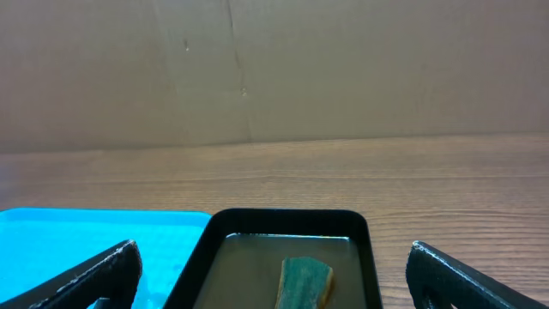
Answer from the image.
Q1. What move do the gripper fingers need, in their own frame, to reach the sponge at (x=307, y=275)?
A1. Right by 3 cm / down by 15 cm / forward by 12 cm

